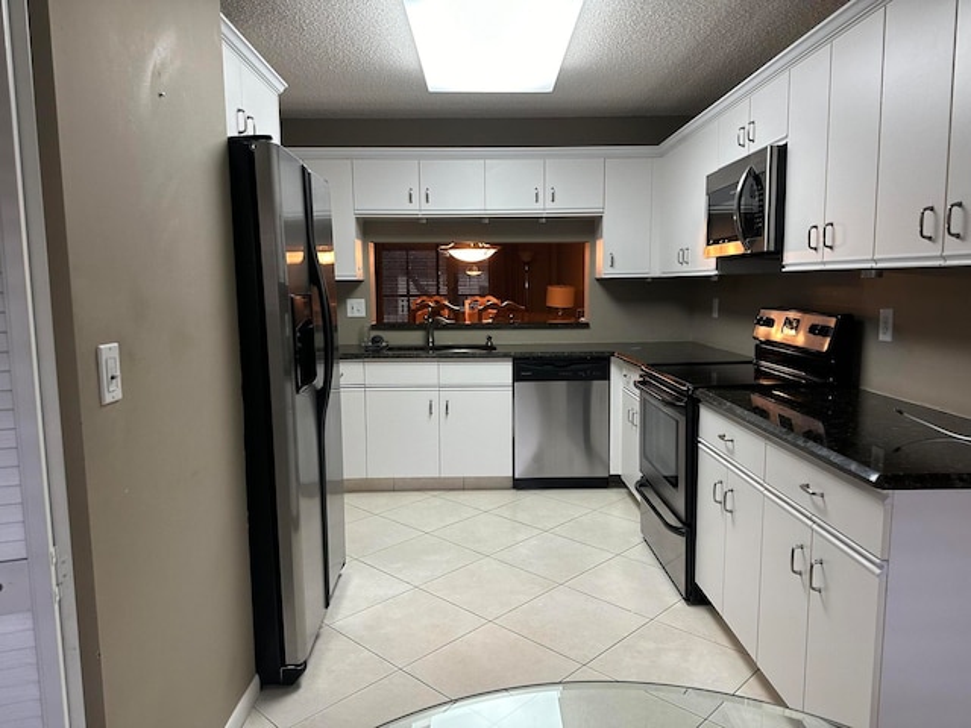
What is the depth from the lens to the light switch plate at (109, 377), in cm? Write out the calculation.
Edge pixels: (106, 343), (112, 404)
Real size across the view ≈ 12.0 cm
Apparent size = sqrt((112 - 106)^2 + (404 - 343)^2) = 61 px
Focal length ≈ 640 px
Depth = focal length * real size / apparent size = 640 * 12.0 / 61 = 125.9 cm
